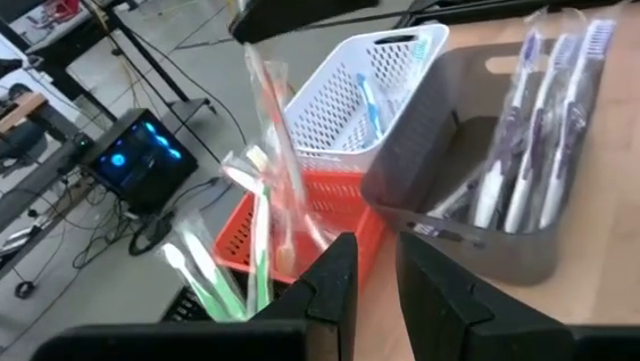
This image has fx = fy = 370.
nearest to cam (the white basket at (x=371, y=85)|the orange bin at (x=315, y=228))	The orange bin
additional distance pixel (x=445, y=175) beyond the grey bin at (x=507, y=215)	8.3 centimetres
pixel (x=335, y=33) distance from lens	289.9 centimetres
